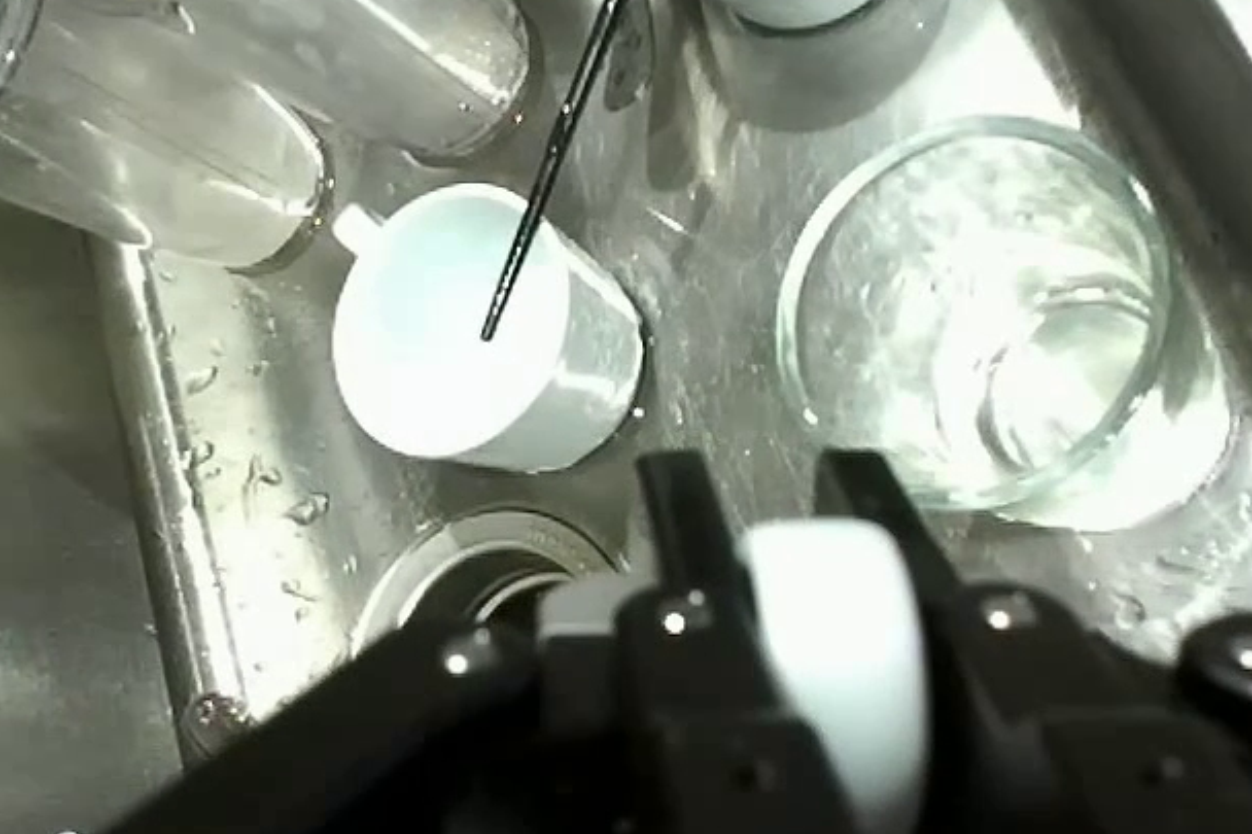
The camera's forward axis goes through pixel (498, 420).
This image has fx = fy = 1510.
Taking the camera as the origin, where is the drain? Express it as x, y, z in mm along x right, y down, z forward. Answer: (-8, 53, 519)
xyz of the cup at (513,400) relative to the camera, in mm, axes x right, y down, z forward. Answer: (4, -5, 458)
